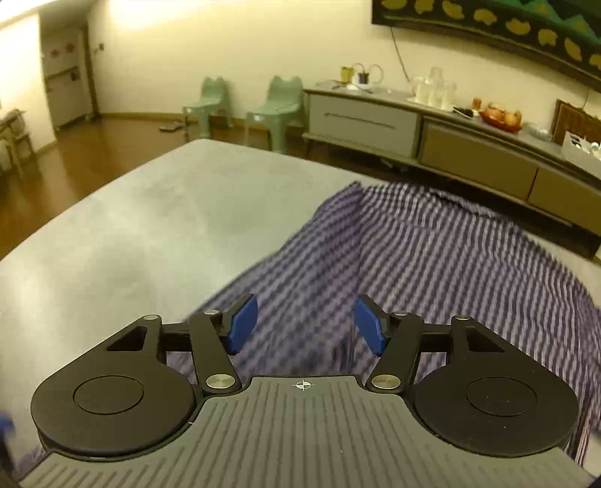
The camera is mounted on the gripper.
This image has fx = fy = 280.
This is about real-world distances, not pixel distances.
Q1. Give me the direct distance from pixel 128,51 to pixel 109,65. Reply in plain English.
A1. Roughly 0.83 m.

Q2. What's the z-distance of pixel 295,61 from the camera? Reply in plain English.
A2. Estimated at 1.63 m.

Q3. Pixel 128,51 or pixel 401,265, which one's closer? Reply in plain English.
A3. Pixel 401,265 is closer.

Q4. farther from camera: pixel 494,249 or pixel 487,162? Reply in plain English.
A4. Farther: pixel 487,162

